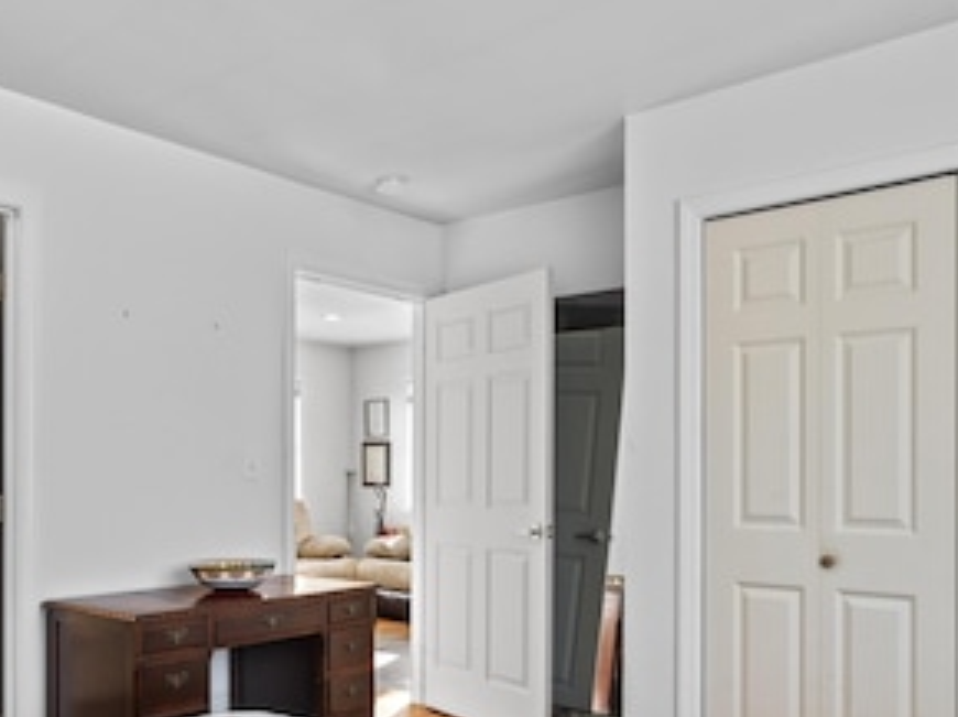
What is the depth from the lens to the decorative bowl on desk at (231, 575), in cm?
362.7
